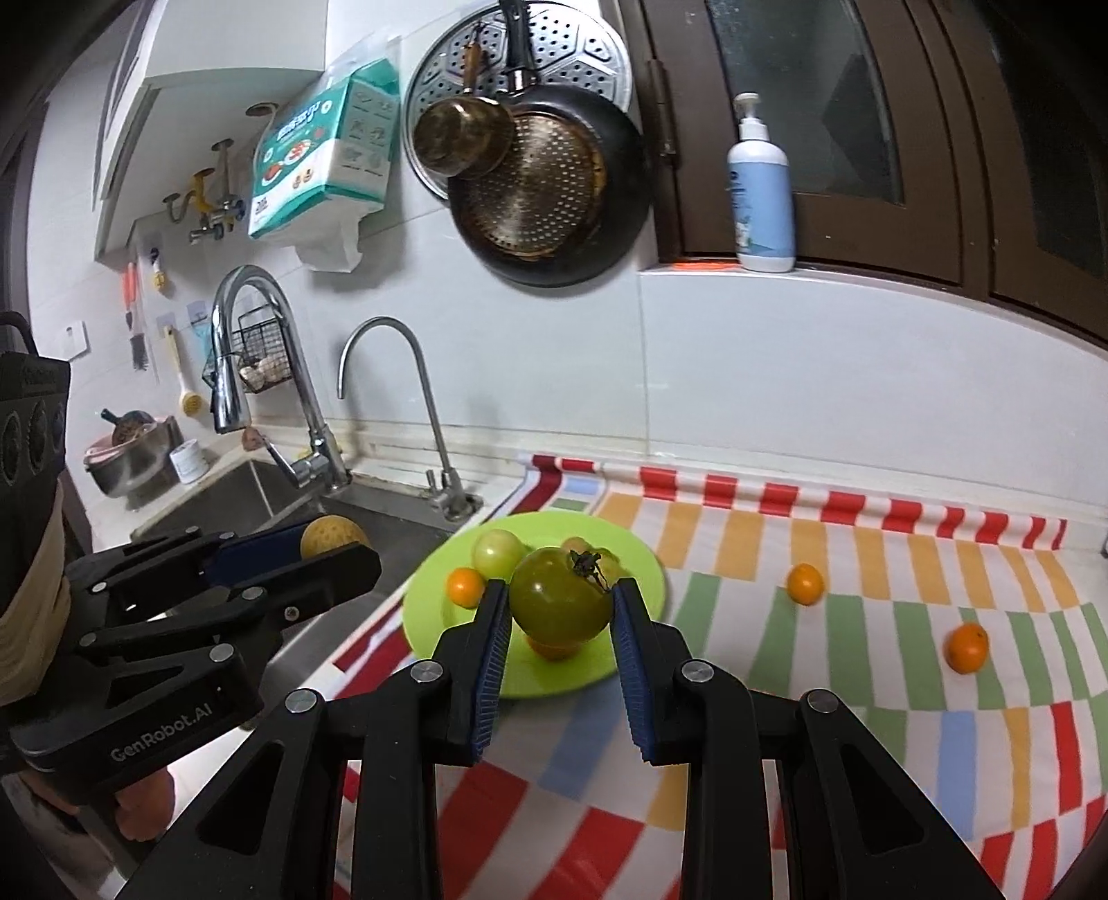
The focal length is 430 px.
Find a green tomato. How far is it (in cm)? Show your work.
Location: (559, 607)
Edges: (519, 565), (591, 638)
Size in the image = sqrt((591 - 519)^2 + (638 - 565)^2) = 103 px
Physical size: about 2.8 cm
Depth = focal length * physical size / size in the image = 430 * 2.8 / 103 = 11.7 cm
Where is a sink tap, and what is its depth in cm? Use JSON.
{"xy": [228, 401], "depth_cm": 34.9}
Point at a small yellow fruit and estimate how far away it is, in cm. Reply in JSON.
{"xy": [329, 532], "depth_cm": 13.7}
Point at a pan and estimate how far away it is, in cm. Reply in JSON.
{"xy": [563, 204], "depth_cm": 33.2}
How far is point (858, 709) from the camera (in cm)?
20.7
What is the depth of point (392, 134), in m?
0.376
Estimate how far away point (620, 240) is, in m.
0.354
